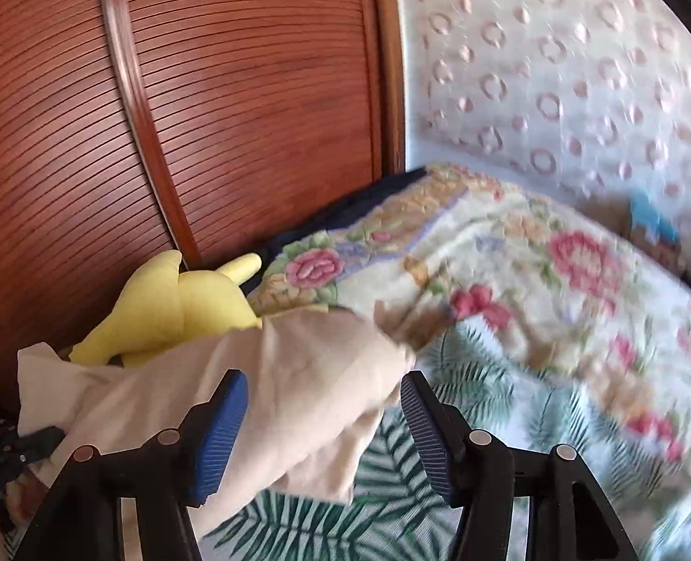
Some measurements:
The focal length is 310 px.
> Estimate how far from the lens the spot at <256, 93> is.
Its depth is about 63.2cm.
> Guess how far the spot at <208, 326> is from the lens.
It's roughly 44.4cm from the lens.
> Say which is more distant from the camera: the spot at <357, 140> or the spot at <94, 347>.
The spot at <357, 140> is more distant.
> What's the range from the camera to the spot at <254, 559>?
Around 13.7cm.
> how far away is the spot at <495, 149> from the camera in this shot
Roughly 145.4cm.
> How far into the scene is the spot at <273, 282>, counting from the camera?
Its depth is about 63.6cm.
